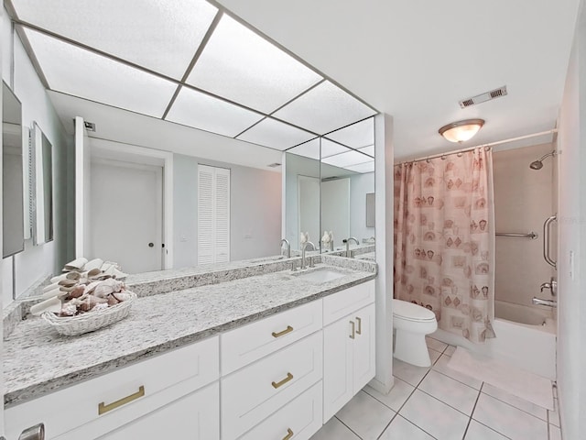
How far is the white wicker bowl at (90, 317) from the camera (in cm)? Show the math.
Opposite edges: (44, 321), (136, 297)
Real size ≈ 35.0 cm
Apparent size = √((136 - 44)² + (321 - 297)²) = 95 px
Focal length ≈ 240 px
Depth = focal length · real size / apparent size = 240 · 35.0 / 95 = 88.4 cm
